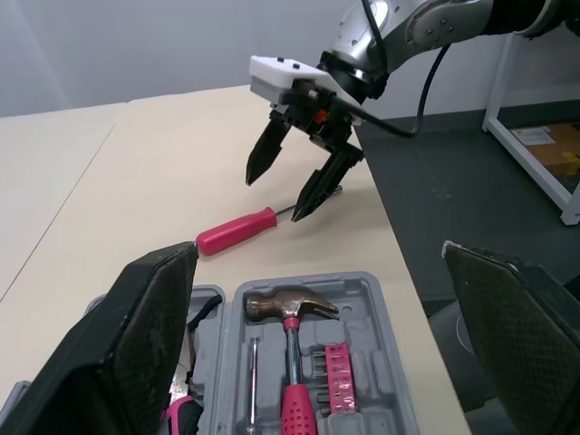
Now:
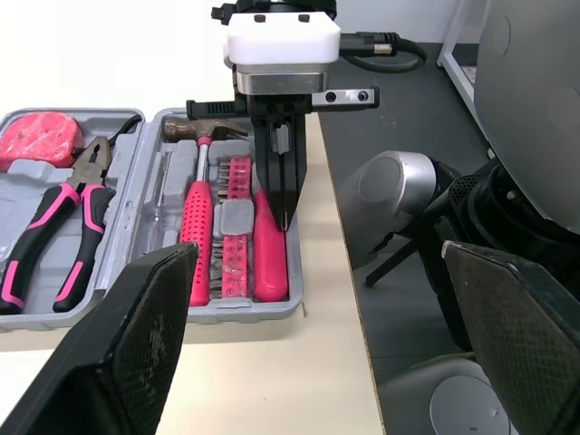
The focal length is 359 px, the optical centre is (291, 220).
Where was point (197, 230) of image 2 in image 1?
out of view
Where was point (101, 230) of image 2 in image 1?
out of view
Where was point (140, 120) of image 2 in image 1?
[221, 301]
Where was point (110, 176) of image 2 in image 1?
[195, 381]
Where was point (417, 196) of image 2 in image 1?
hidden
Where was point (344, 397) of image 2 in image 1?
out of view
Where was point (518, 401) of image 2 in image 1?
on the gripper
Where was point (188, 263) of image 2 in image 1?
on the gripper
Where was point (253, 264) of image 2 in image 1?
out of view
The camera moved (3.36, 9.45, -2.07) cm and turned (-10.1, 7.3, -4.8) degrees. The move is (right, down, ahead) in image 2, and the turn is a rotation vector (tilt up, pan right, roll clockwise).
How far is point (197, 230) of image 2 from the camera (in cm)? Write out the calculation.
Same point in image 1: out of view, so can't triangulate
Depth by eye ≈ 24.1 cm
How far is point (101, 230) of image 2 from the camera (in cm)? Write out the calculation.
Same point in image 1: out of view, so can't triangulate
Depth by eye ≈ 24.3 cm
